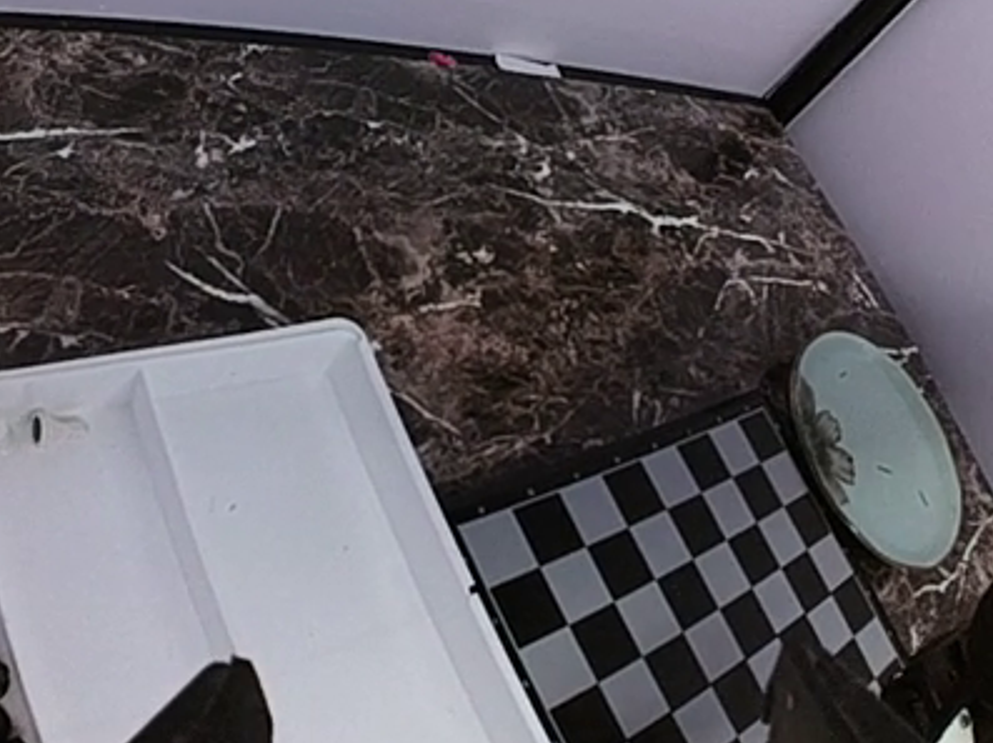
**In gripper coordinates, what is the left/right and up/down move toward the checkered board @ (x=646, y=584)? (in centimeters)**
Right by 7.2 centimeters and down by 23.8 centimeters

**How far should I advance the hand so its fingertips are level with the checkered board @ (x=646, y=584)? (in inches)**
9.7 inches

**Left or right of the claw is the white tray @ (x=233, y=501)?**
Left

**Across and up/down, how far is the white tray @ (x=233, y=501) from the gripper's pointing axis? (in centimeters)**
Left by 11.8 centimeters and down by 15.3 centimeters

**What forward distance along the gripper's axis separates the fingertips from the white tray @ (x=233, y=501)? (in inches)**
8.3 inches

